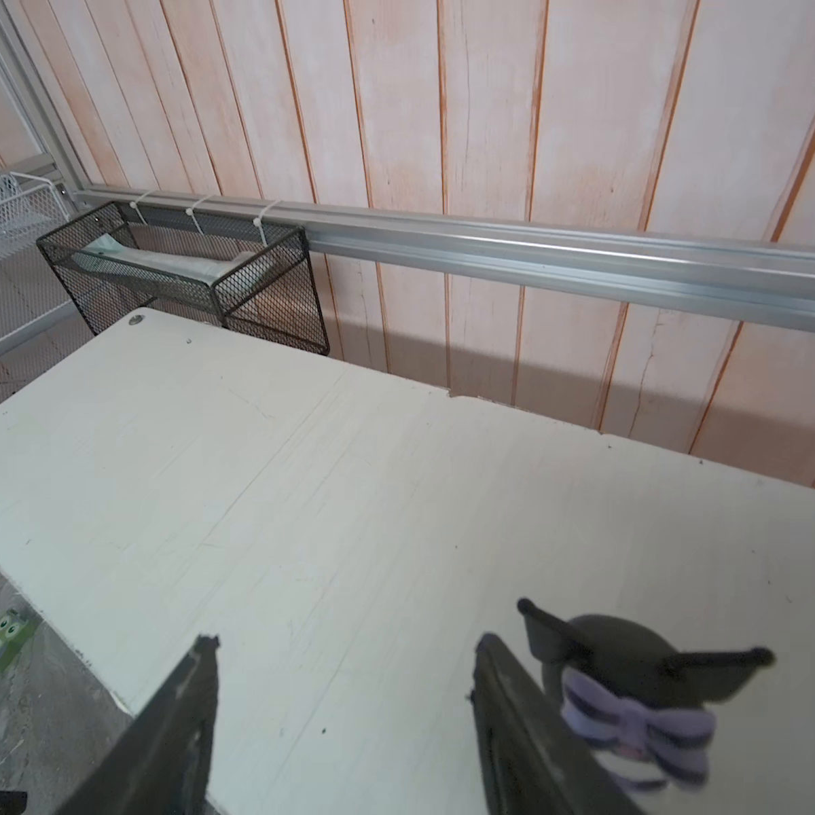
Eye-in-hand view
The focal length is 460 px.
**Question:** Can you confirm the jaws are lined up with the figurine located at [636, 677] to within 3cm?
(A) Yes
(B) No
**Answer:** B

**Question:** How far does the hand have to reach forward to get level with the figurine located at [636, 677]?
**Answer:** 0.7cm

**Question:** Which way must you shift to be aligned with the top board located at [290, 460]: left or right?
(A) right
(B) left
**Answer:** B

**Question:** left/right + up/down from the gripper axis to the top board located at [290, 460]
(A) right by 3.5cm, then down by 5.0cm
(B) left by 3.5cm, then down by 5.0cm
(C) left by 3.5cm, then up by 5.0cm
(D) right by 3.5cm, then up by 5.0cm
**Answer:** B

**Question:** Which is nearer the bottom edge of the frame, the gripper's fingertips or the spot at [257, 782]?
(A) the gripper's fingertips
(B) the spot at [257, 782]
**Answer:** B

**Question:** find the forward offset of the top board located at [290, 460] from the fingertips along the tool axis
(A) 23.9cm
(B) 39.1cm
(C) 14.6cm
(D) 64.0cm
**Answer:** C

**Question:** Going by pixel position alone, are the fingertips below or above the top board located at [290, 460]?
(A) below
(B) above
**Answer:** A

